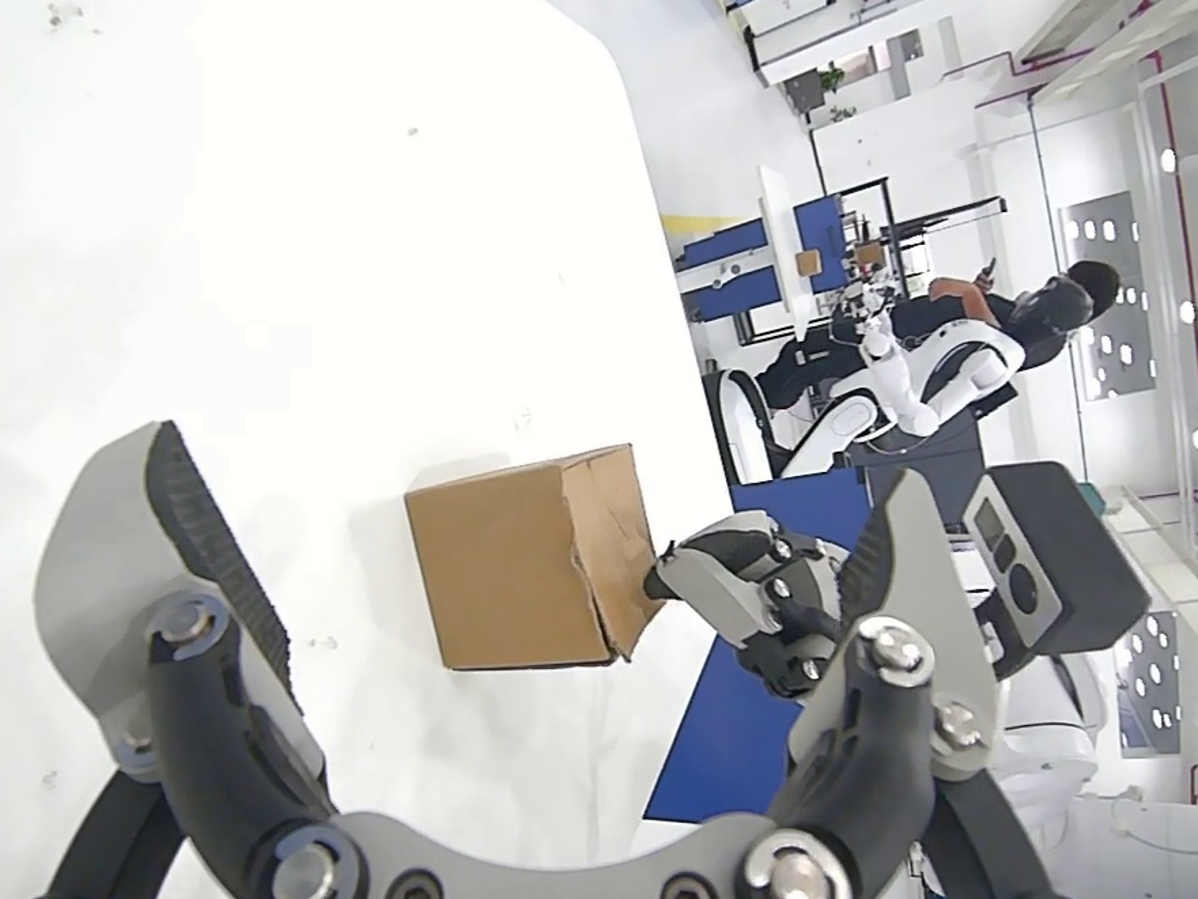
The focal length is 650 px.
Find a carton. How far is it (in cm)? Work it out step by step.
Position in the image: (502, 566)
Edge pixels: (517, 466), (559, 667)
Span in the image = √((559 - 517)² + (667 - 466)²) = 205 px
Actual span ≈ 8.5 cm
Distance from the camera = focal length · actual span / span in the image = 650 · 8.5 / 205 = 27.0 cm
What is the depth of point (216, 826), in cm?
6.3
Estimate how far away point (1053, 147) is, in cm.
544.3
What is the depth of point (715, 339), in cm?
357.0
